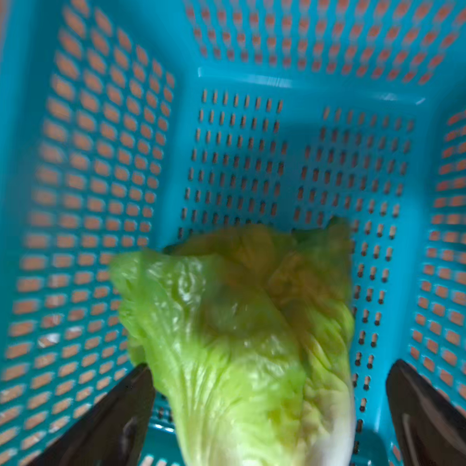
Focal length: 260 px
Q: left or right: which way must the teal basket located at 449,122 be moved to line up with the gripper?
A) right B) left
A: B)
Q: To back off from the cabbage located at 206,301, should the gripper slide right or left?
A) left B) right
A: B)
